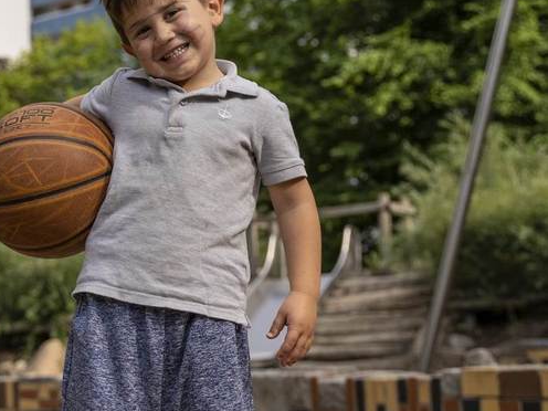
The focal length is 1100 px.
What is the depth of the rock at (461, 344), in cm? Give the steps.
Endpoints: (446, 342), (474, 342)
Real size ≈ 30.7 cm
Size in the image = 474 - 446 = 28 px
Depth = focal length · real size / size in the image = 1100 · 30.7 / 28 = 1206.1 cm
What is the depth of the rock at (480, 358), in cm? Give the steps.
Endpoints: (463, 363), (497, 363)
Real size ≈ 29.3 cm
Size in the image = 497 - 463 = 34 px
Depth = focal length · real size / size in the image = 1100 · 29.3 / 34 = 947.9 cm
